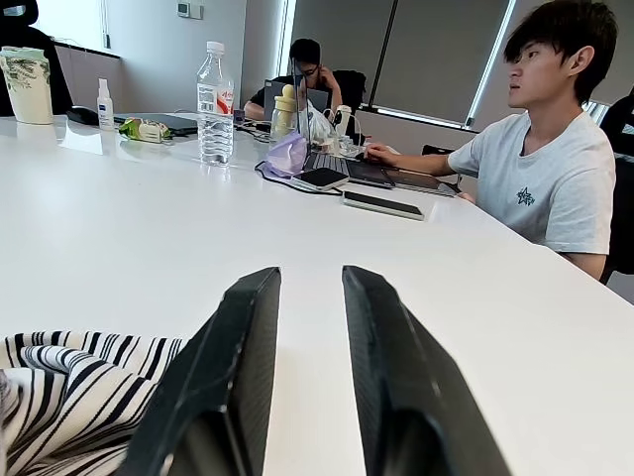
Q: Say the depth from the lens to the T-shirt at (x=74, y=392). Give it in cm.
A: approximately 13.0 centimetres
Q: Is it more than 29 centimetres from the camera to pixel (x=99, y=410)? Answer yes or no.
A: no
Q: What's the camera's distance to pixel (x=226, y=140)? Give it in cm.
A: approximately 65.6 centimetres
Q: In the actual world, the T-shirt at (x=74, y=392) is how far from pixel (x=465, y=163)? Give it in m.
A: approximately 1.123 metres
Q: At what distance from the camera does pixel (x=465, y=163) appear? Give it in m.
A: approximately 1.005 metres
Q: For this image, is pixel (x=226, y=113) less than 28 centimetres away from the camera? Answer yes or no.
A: no
